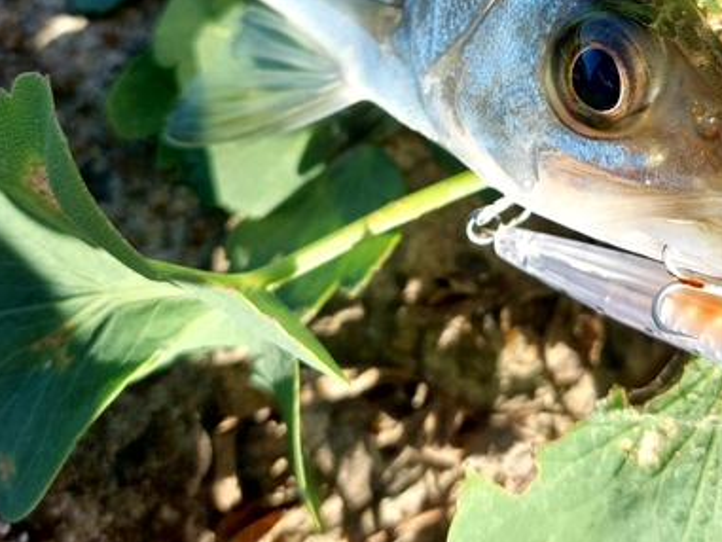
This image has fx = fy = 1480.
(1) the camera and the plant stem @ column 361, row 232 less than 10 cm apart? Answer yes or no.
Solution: no
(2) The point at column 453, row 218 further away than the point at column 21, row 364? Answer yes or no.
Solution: yes
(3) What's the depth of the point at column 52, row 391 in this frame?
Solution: approx. 19.5 cm
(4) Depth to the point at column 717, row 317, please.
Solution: approx. 18.8 cm
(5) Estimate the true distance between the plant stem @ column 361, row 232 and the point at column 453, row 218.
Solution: approx. 3.1 cm
